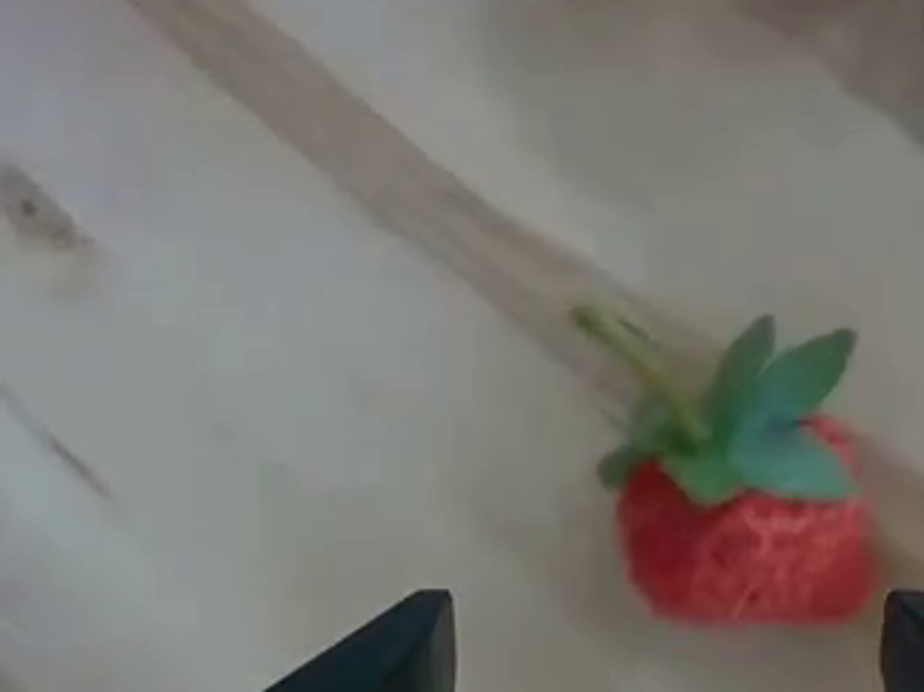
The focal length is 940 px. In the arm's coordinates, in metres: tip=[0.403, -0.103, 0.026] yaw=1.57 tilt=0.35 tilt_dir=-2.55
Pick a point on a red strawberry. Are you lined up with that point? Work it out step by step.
Red strawberry: pixel (745, 541)
Going straight down, the gripper lands at: (697, 619)
Error right in the image ≈ 0.006 m
Error up in the image ≈ 0.010 m
Image right, in the arm's axes = (cos(yaw), sin(yaw)) = (cos(1.57), sin(1.57)) = (0.001, 1.000)
Image up, in the arm's axes = (-sin(yaw), cos(yaw)) = (-1.000, 0.001)
Move = error right · image right + error up · image up = 0.006 · (0.001, 1.000) + 0.010 · (-1.000, 0.001) = (-0.010, 0.006) m
New position = tip + move = (0.403, -0.103) + (-0.010, 0.006) = (0.393, -0.097) m
Distance to move = √((-0.010)² + 0.006²) = 0.012 m
Lined up (within 0.02 m)? 0.012 < 0.02, so yes
